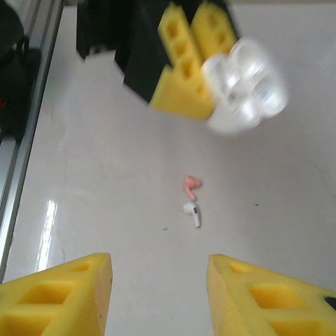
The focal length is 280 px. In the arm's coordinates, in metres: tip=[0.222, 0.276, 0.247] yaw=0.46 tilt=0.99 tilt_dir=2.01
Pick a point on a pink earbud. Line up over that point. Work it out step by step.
Pink earbud: pixel (192, 185)
Where the gripper would land: (150, 307)
Offset right in the picture ≈ 0.051 m
Offset up in the picture ≈ 0.143 m
Picture right, in the arm's axes = (cos(yaw), sin(yaw)) = (cos(0.46), sin(0.46)) = (0.896, 0.444)
Picture up, in the arm's axes = (-sin(yaw), cos(yaw)) = (-0.444, 0.896)
Move = offset right · picture right + offset up · picture up = 0.051 · (0.896, 0.444) + 0.143 · (-0.444, 0.896) = (-0.018, 0.151) m
Target = tip + move = (0.222, 0.276) + (-0.018, 0.151) = (0.204, 0.427) m
Length of the move = √((-0.018)² + 0.151²) = 0.152 m
Lined up already (within 0.02 m)? 0.152 ≥ 0.02, so no
